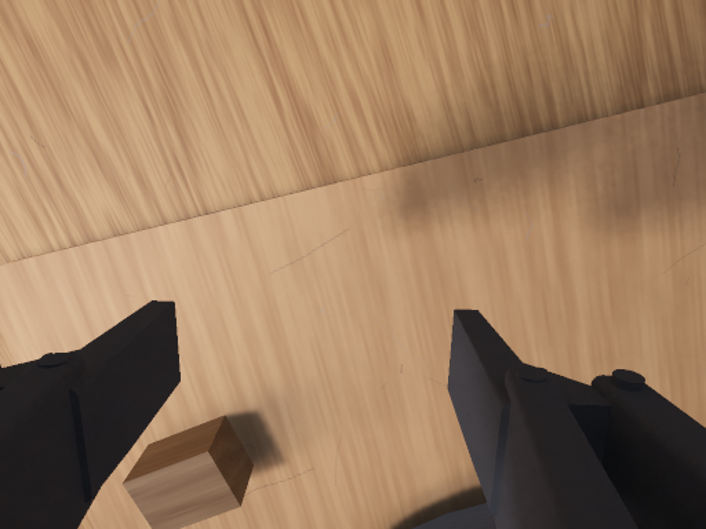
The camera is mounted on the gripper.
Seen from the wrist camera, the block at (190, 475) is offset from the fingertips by 6 centimeters to the left.
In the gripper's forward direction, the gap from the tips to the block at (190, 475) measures 6 centimeters.
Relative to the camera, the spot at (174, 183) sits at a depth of 20 centimeters.
